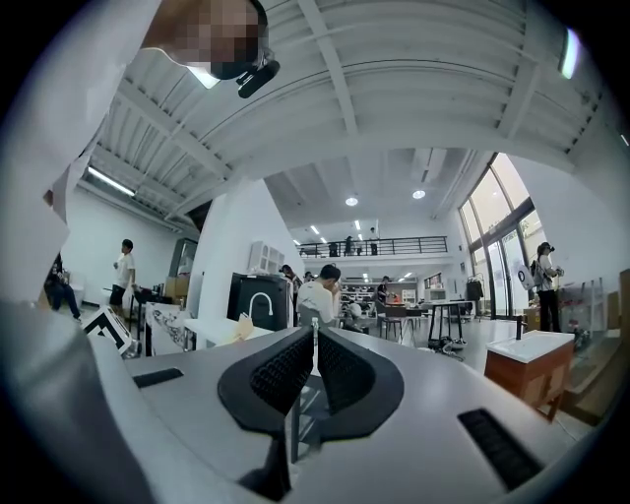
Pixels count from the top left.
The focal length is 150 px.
Pick the farther one: the spot at (422,211) or the spot at (290,121).
=> spot at (422,211)
Can you tell how far the spot at (195,193) is from the camera? In feet, please. No need to be exact. Leave out the unit.
=> 7
Which one is deeper in the image, the spot at (416,229) or the spot at (384,143)?
=> spot at (416,229)
